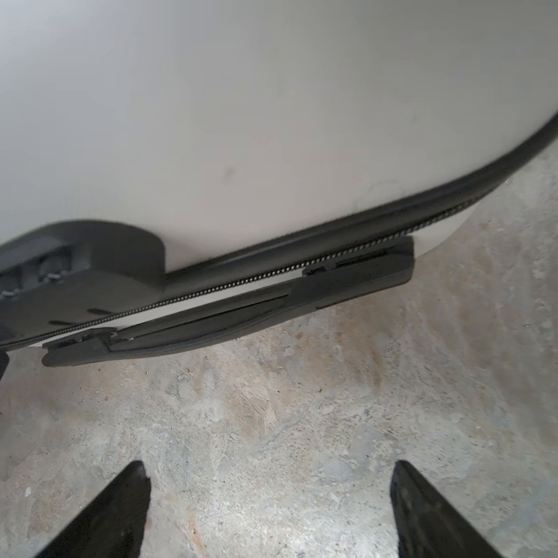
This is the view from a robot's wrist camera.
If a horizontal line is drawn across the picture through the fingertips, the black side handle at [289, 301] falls above it.
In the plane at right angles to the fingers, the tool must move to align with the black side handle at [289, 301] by 1.5 centimetres to the right and 1.9 centimetres up.
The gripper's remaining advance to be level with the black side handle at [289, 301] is 7.3 centimetres.
